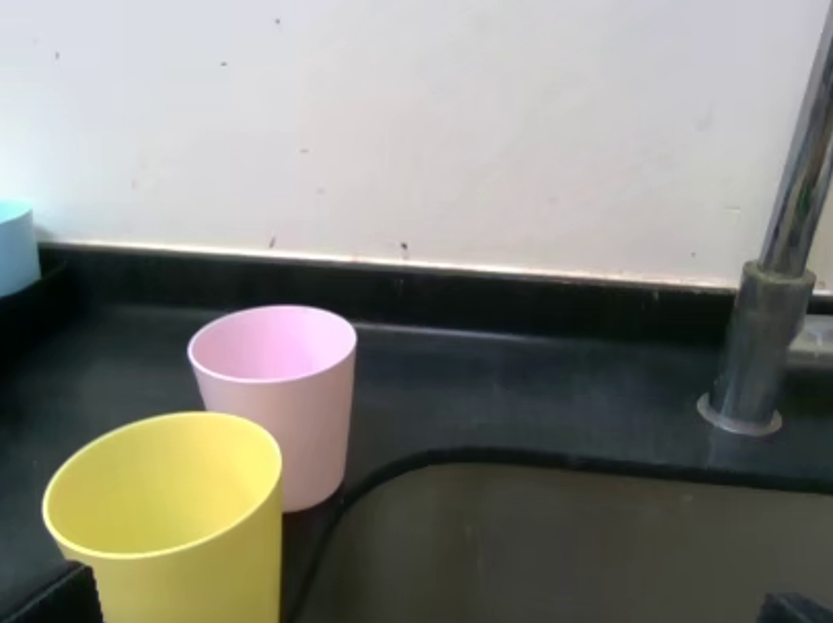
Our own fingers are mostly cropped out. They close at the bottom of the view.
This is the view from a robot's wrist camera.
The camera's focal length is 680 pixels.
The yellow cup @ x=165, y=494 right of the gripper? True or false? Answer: False
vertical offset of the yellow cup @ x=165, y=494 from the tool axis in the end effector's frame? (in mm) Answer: Down 89 mm
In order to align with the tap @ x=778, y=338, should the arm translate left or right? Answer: Right
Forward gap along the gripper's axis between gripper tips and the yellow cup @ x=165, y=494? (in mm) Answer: 138 mm
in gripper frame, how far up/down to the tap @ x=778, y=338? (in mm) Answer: Down 79 mm
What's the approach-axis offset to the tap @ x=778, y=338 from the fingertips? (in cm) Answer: 26.8 cm
